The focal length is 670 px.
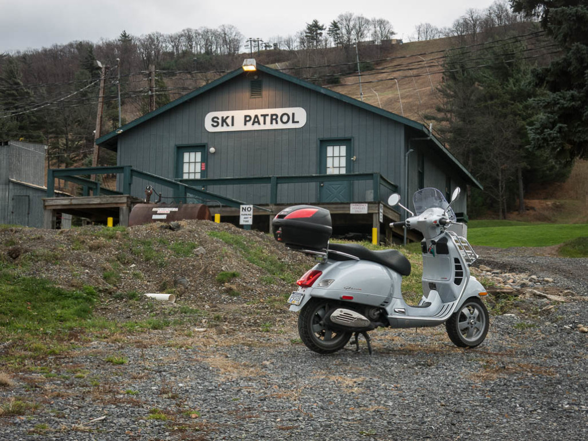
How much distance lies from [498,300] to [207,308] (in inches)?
168

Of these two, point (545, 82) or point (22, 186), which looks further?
point (22, 186)

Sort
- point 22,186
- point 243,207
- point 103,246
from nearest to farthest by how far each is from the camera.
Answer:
1. point 103,246
2. point 243,207
3. point 22,186

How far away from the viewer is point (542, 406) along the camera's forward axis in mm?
4320

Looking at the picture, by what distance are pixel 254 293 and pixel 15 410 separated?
592cm

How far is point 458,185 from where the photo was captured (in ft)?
86.2

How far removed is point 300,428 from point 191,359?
2.21 meters

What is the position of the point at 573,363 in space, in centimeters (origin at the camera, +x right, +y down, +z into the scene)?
(244, 125, 586)

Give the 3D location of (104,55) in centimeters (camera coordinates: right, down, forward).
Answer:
(-2097, -1818, 7406)

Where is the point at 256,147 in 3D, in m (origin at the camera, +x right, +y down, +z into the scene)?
(-1.07, -2.07, 19.00)

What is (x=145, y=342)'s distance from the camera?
6613 mm

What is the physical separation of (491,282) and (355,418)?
25.9 feet

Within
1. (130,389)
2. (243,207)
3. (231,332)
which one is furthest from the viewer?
(243,207)

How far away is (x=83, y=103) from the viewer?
5588cm

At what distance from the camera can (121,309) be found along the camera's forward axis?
8672 millimetres

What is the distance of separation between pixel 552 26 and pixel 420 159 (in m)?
5.18

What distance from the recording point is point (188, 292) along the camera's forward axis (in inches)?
377

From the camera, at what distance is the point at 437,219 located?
6.52 meters

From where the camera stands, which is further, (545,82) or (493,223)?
(493,223)

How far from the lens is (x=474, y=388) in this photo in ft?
16.0

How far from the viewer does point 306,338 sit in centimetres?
596

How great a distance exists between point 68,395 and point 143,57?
80104mm

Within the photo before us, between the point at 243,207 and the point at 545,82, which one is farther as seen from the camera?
the point at 545,82
